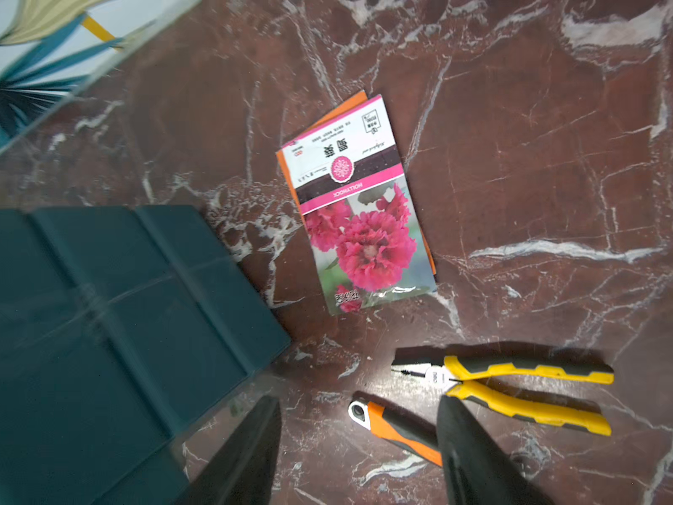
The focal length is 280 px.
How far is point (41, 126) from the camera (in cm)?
46.8
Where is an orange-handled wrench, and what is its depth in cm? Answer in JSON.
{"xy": [396, 428], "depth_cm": 28.8}
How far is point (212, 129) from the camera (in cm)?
34.1
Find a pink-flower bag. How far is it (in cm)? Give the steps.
Position in the image: (361, 209)
Opposite edges: (327, 116), (384, 302)
Size in pixels = sqrt((384 - 327)**2 + (302 - 116)**2) = 195 px
Real size ~ 18.3 cm
Depth = focal length * real size / size in pixels = 280 * 18.3 / 195 = 26.3 cm
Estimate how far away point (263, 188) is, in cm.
32.6
